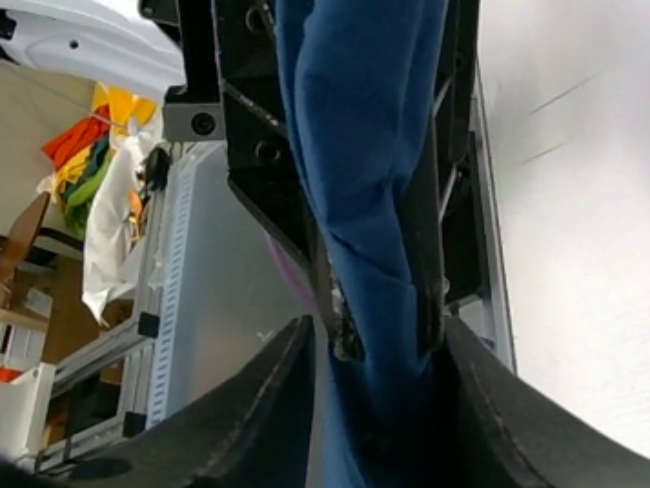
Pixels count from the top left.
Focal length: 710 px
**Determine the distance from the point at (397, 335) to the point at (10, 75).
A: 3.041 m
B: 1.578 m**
A

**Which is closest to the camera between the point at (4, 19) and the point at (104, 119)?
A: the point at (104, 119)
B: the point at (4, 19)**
B

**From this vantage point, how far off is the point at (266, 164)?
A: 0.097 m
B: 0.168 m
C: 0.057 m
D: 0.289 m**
B

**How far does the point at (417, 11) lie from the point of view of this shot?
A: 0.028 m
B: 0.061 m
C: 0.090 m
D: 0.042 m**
C

